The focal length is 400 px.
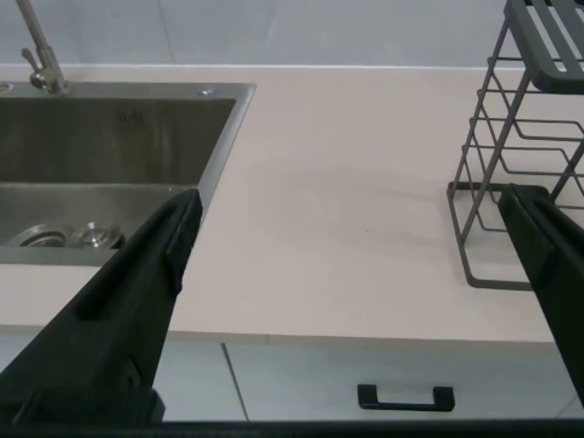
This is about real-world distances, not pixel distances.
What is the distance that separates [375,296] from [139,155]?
522 millimetres

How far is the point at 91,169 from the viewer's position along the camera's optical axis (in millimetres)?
720

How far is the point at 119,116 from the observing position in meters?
0.67

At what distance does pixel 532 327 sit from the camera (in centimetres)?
30.1

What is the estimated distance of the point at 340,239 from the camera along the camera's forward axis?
383mm

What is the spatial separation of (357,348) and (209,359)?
138mm

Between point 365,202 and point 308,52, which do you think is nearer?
point 365,202

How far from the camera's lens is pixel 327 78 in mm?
663

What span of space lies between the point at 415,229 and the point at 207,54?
536 mm

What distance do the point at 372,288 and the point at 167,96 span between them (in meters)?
0.48

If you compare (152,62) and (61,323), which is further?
(152,62)

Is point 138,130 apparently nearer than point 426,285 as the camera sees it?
No

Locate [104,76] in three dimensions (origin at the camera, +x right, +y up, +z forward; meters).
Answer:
(-0.327, 0.250, 0.722)

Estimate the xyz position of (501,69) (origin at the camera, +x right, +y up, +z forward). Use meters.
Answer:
(0.369, 0.262, 0.668)

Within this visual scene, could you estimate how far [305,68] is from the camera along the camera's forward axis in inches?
27.38

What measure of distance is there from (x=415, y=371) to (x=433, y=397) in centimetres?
6.2

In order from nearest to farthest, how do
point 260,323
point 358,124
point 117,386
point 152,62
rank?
point 117,386
point 260,323
point 358,124
point 152,62

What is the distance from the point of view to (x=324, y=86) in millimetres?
639

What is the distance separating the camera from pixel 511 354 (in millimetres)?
304

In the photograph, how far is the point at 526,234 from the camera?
10.7 cm

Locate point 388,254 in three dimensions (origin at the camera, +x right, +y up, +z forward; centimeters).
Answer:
(9.1, -3.4, 36.4)

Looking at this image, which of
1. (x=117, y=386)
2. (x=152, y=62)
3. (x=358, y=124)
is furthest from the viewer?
(x=152, y=62)

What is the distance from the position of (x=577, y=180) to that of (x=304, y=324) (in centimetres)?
32.4
